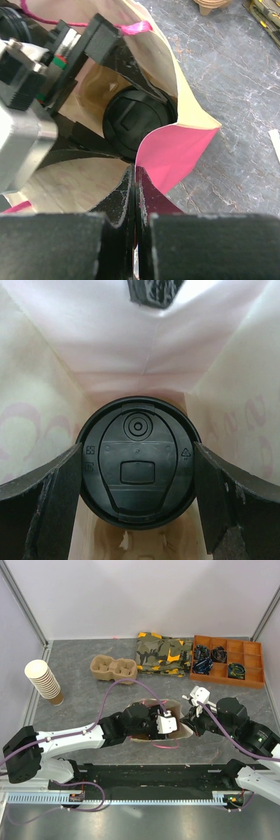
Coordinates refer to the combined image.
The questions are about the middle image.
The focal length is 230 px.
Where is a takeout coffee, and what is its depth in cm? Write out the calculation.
Location: (137, 469)
Edges: (131, 528), (142, 396)
Apparent size = √((142 − 131)² + (528 − 396)²) = 132 px
Actual size ≈ 8.1 cm
Depth = focal length × actual size ÷ apparent size = 230 × 8.1 ÷ 132 = 14.1 cm
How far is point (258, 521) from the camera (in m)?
0.07
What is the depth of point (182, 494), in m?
0.14
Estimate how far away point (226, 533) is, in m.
0.09
